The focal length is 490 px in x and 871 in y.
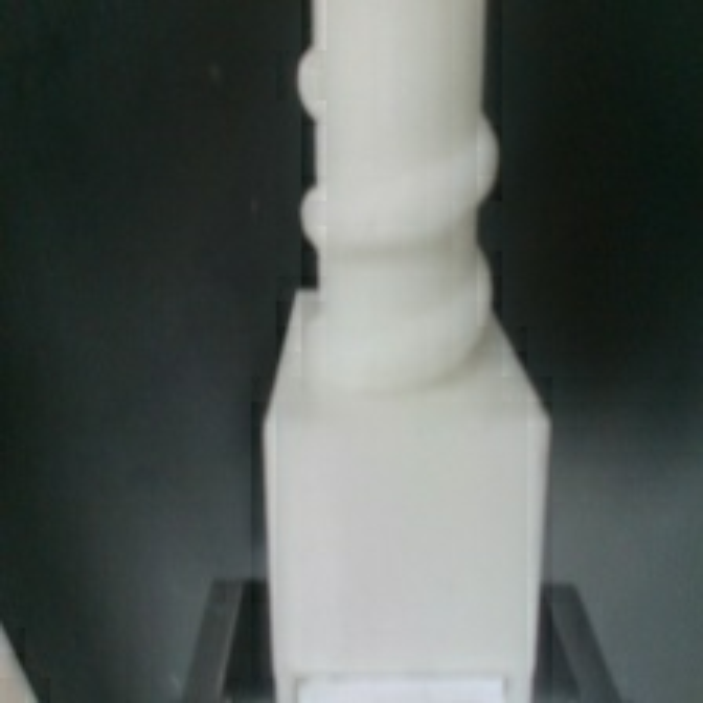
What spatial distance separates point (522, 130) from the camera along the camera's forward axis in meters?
0.08

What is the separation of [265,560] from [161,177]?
4.1 cm

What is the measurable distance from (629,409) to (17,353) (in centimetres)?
10.4

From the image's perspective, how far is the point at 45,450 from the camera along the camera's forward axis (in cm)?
8.6

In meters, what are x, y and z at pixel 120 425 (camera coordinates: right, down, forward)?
(-0.040, 0.008, 0.085)

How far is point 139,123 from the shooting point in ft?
0.25

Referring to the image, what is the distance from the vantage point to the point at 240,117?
0.07 metres

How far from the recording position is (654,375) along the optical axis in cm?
8.5

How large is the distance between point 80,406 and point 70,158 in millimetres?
24

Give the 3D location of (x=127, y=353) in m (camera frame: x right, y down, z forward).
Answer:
(-0.038, 0.001, 0.083)

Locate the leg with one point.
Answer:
[393,409]

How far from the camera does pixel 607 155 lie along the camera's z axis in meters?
0.08

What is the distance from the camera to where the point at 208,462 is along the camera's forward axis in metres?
0.09

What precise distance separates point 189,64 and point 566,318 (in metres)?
0.06

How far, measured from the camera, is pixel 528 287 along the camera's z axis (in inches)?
3.20
